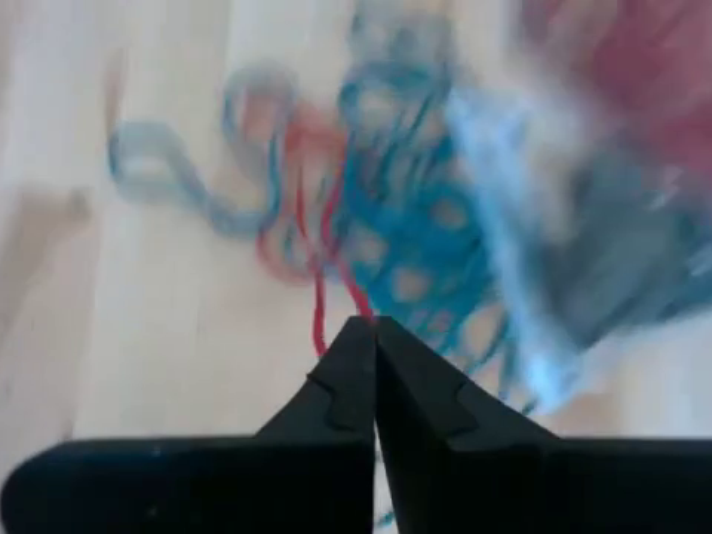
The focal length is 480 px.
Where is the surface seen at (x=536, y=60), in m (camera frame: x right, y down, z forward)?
(0.111, -0.128, 0.302)

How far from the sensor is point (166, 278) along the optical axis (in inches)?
8.00

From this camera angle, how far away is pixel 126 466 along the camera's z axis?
0.034 meters

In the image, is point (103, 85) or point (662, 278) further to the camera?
point (662, 278)

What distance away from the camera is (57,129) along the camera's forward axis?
199 millimetres

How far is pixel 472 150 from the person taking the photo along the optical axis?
0.268 m

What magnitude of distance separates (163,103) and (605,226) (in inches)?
9.17

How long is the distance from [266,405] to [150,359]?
0.052m

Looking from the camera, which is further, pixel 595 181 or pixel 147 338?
pixel 595 181

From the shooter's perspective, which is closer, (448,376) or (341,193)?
(448,376)

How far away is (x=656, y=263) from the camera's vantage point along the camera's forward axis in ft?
0.820

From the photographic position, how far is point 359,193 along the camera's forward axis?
24.2cm

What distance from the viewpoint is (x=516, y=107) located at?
28.8 cm

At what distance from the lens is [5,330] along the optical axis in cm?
17.9

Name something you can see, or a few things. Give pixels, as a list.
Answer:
- red rubber band [330,298]

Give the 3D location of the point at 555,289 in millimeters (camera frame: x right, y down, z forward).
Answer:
(106, 12, 261)

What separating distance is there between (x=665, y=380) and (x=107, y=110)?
0.330 metres

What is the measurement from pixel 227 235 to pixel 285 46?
0.105 metres
